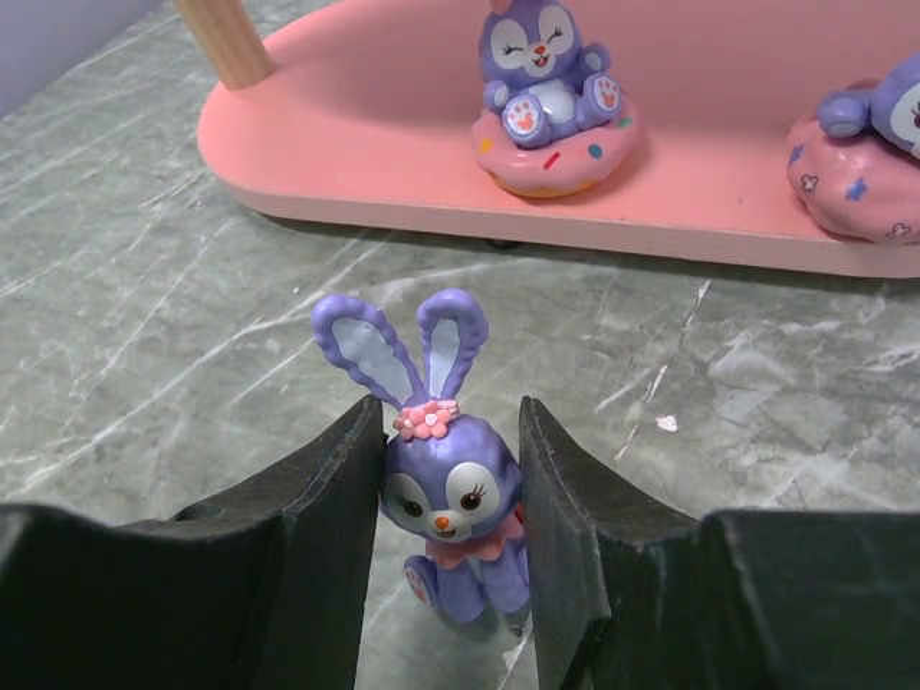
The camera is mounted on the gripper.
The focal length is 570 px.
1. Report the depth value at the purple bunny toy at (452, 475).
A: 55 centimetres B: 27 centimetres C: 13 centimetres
C
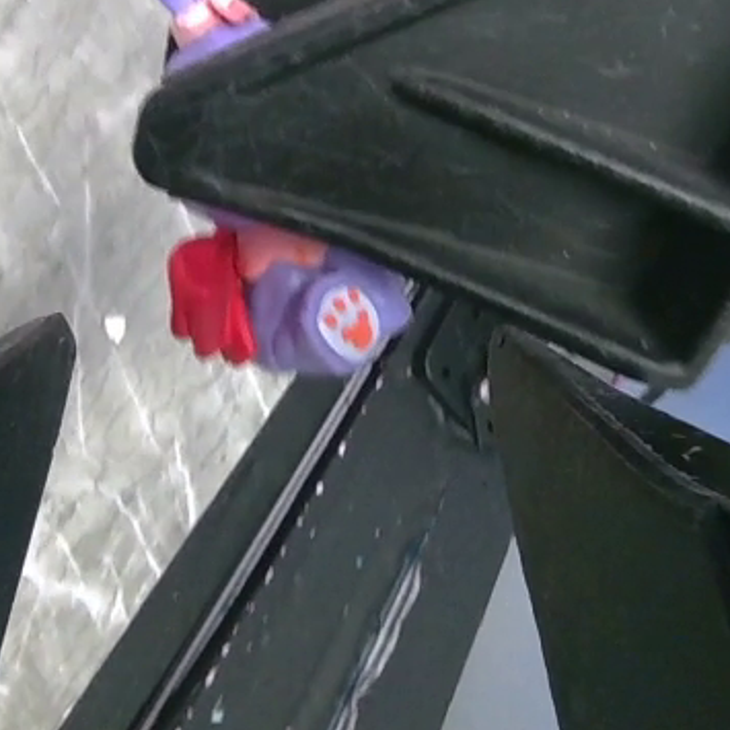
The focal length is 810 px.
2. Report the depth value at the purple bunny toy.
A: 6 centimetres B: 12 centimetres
B
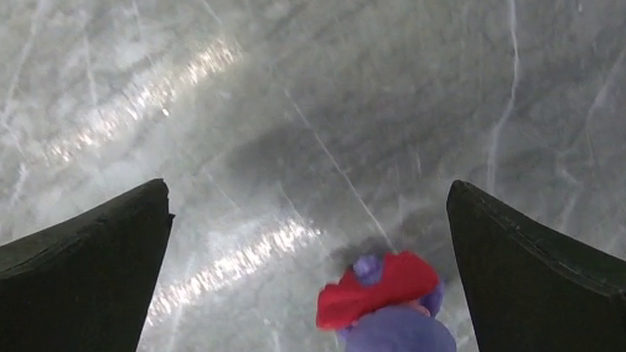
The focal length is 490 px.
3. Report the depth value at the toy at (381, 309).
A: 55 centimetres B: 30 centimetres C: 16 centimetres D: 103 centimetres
C
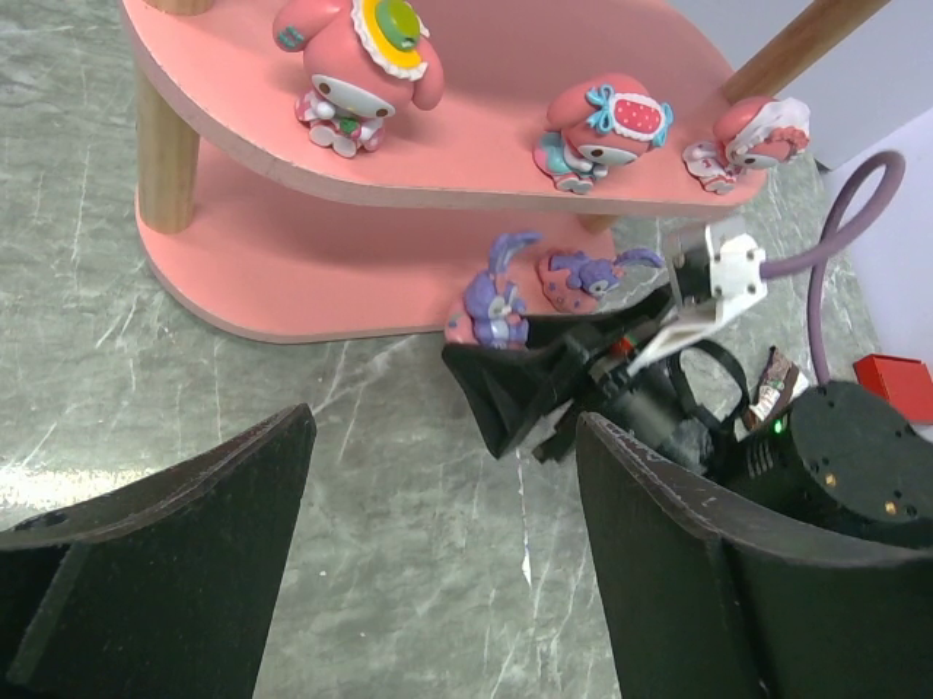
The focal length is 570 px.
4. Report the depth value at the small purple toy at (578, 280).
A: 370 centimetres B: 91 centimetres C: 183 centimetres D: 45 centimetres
D
